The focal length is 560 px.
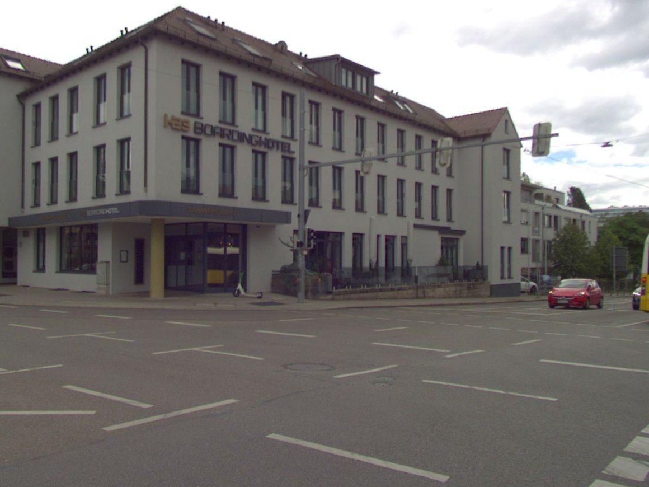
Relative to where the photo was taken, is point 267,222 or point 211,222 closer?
point 211,222

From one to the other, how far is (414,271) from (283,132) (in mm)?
14356

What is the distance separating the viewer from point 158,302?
21.9 m

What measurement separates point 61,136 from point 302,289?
47.6 feet

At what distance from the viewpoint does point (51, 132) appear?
2770 centimetres

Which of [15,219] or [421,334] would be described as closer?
[421,334]

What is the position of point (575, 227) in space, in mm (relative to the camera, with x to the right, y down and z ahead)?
(25991, -1631, 62774)

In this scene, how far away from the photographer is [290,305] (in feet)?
78.9

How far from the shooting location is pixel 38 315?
17.1m

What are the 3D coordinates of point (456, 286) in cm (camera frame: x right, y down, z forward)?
(840, 275, 3776)

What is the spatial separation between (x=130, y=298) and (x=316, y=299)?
8.49 metres

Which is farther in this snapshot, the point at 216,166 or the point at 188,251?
the point at 188,251

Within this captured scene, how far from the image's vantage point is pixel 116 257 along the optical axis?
23.7m

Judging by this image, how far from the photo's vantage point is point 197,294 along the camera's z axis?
24.3 meters

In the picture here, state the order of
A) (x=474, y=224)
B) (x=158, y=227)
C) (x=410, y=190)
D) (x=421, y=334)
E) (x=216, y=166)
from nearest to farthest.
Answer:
(x=421, y=334), (x=158, y=227), (x=216, y=166), (x=410, y=190), (x=474, y=224)

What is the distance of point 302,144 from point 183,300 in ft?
26.9

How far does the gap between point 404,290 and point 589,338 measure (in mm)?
18216

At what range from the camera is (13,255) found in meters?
33.2

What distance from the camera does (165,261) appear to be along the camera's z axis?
73.9 ft

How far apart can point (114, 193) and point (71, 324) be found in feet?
33.6

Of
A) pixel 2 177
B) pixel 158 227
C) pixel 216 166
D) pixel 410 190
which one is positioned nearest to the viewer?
pixel 158 227

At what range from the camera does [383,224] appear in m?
35.2

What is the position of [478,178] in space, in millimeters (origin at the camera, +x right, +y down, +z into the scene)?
(11100, -4613, 42875)
